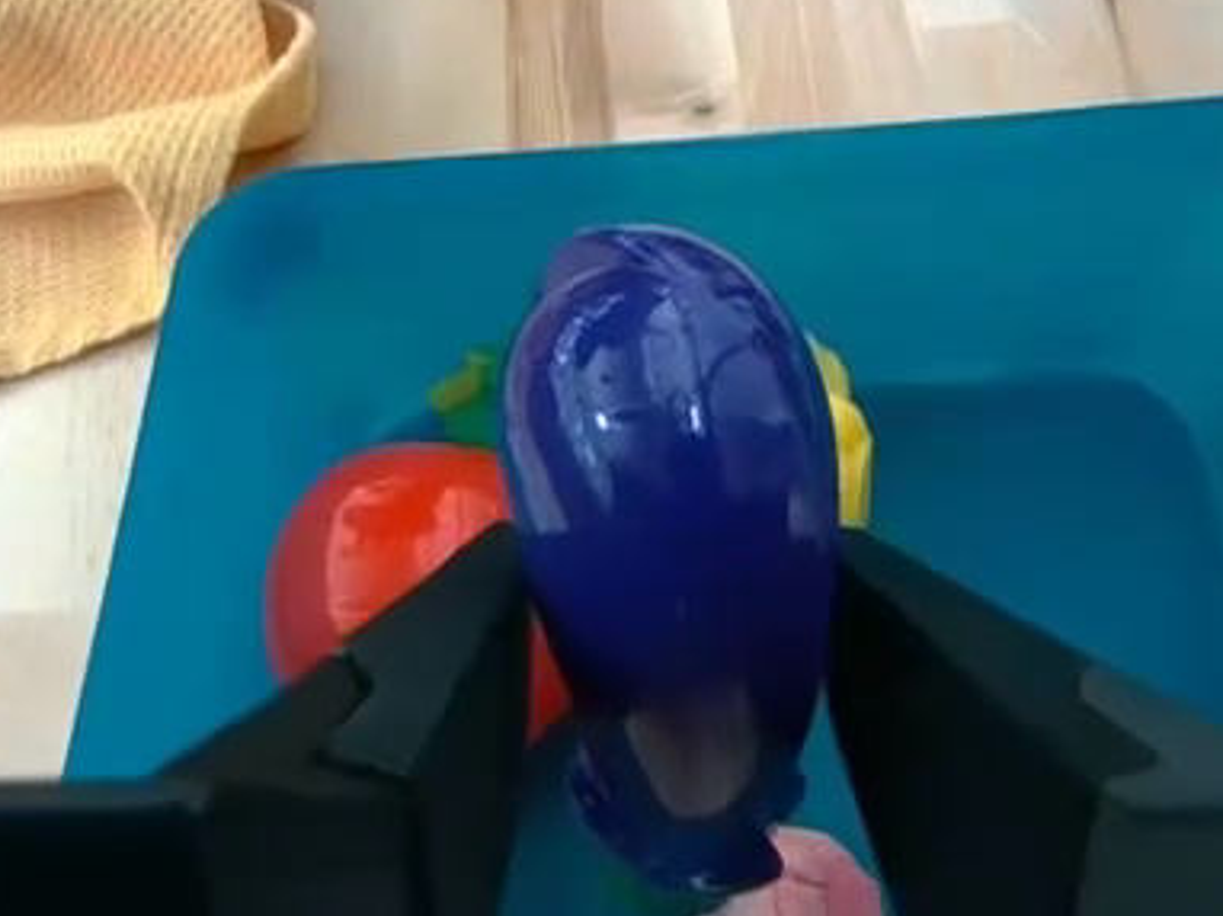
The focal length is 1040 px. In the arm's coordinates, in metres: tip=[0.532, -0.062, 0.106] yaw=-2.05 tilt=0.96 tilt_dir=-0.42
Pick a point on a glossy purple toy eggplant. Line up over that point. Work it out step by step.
Glossy purple toy eggplant: pixel (670, 437)
Going straight down, the gripper lands at: (678, 571)
Gap right in the image ≈ 0.001 m
Gap up in the image ≈ -0.005 m, ignoring height (the point only appears above the landing spot because of the viewpoint)
Image right, in the arm's axes = (cos(yaw), sin(yaw)) = (cos(-2.05), sin(-2.05)) = (-0.461, -0.887)
Image up, in the arm's axes = (-sin(yaw), cos(yaw)) = (0.887, -0.461)
Move = gap right * image right + gap up * image up = 0.001 * (-0.461, -0.887) + (-0.005) * (0.887, -0.461) = (-0.005, 0.001) m
Goal = tip + move = (0.532, -0.062) + (-0.005, 0.001) = (0.527, -0.061) m
Distance to move = sqrt((-0.005)^2 + 0.001^2) = 0.005 m
Lined up to begin with (within 0.02 m)? 0.005 < 0.02, so yes
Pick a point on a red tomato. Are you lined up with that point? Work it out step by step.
Red tomato: pixel (404, 501)
Going straight down, the gripper lands at: (678, 571)
Gap right in the image ≈ -0.041 m
Gap up in the image ≈ 0.031 m
Image right, in the arm's axes = (cos(yaw), sin(yaw)) = (cos(-2.05), sin(-2.05)) = (-0.461, -0.887)
Image up, in the arm's axes = (-sin(yaw), cos(yaw)) = (0.887, -0.461)
Move = gap right * image right + gap up * image up = -0.041 * (-0.461, -0.887) + 0.031 * (0.887, -0.461) = (0.046, 0.022) m
Goal = tip + move = (0.532, -0.062) + (0.046, 0.022) = (0.578, -0.040) m
Distance to move = sqrt(0.046^2 + 0.022^2) = 0.051 m
Lined up (within 0.02 m)? 0.051 >= 0.02, so no
